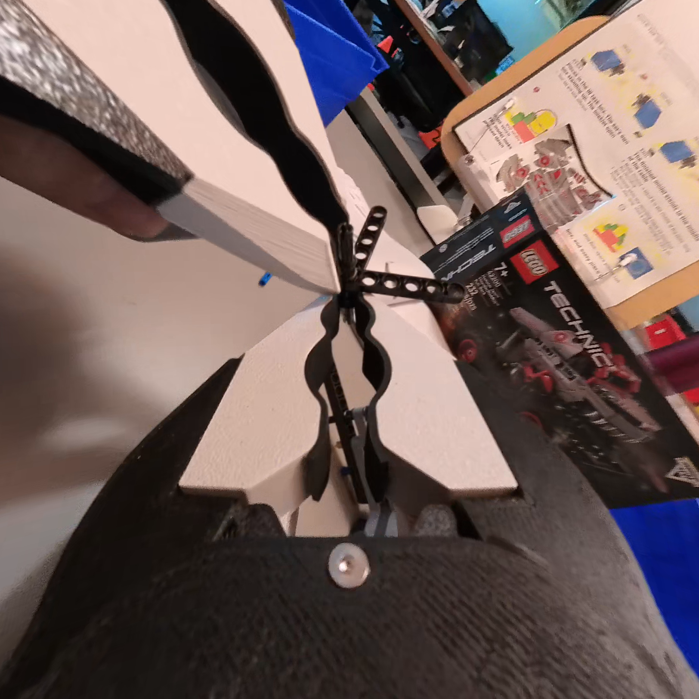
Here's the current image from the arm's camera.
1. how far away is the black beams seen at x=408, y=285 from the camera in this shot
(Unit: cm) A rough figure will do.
Approx. 13 cm.
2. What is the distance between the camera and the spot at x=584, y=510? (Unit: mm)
Approx. 63 mm.
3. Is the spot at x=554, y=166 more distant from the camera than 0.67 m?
No.
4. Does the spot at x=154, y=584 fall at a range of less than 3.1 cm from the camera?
No.
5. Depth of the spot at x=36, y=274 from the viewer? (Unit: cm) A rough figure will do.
Approx. 16 cm.
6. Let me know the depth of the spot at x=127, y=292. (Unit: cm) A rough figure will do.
Approx. 18 cm.
